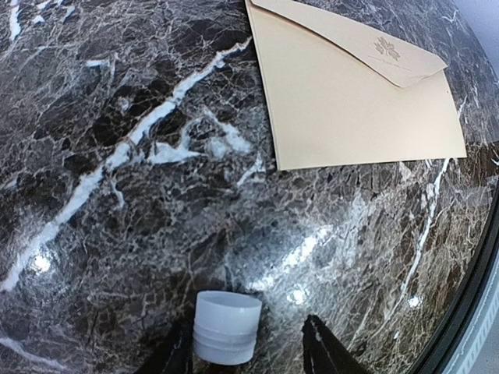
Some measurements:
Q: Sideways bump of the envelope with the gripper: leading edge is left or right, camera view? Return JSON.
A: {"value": "right"}
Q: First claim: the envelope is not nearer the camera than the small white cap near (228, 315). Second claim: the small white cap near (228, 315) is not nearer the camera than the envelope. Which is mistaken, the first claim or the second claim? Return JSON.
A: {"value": "the second claim"}
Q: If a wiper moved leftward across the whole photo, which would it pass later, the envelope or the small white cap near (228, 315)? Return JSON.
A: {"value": "the small white cap"}
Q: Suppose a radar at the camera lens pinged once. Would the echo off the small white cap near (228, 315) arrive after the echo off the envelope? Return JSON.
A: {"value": "no"}
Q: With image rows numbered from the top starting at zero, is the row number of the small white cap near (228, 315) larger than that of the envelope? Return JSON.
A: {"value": "yes"}
